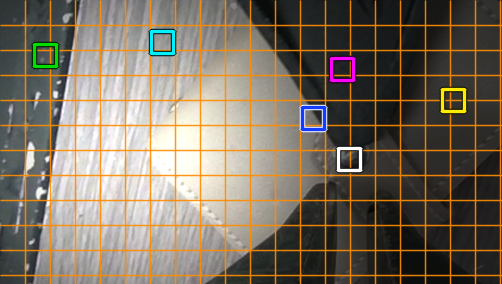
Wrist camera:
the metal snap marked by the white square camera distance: 149 millimeters
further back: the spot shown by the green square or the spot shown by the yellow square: the spot shown by the green square
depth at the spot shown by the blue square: 156 millimeters
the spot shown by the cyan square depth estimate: 198 millimeters
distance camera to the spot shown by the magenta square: 127 millimeters
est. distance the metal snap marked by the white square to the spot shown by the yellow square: 32 millimeters
